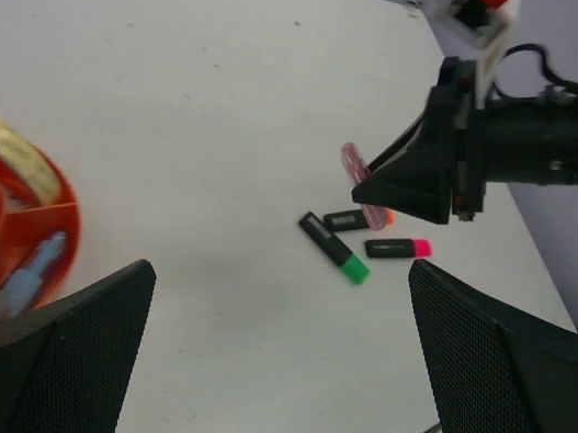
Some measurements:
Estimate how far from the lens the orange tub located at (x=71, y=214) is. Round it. 0.30 m
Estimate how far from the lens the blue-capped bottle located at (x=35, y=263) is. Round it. 0.30 m
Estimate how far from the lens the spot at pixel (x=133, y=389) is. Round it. 0.36 m
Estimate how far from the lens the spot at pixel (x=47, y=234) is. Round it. 0.31 m
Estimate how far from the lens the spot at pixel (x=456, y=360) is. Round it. 0.11 m
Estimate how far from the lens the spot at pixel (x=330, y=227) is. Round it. 0.52 m
